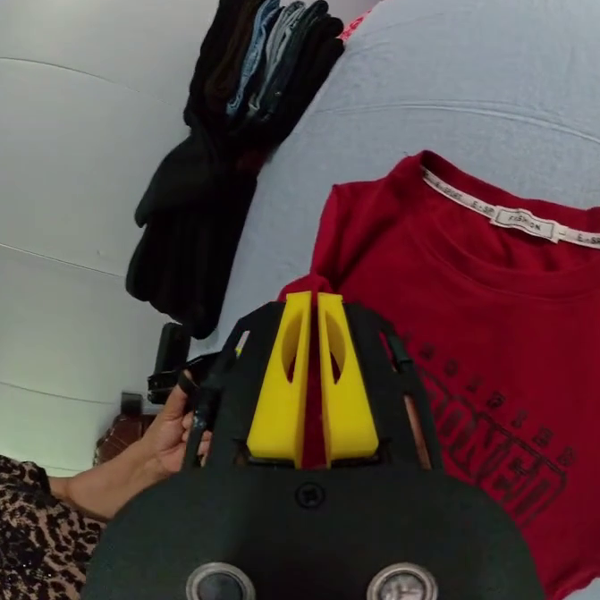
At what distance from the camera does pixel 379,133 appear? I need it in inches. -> about 12.8 in
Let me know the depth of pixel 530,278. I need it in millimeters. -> about 149 mm
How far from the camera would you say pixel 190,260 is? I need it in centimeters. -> about 54.1 cm
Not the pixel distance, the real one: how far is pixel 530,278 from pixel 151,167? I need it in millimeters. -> about 1004 mm
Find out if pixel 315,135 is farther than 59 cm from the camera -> no
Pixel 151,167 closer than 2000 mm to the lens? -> yes
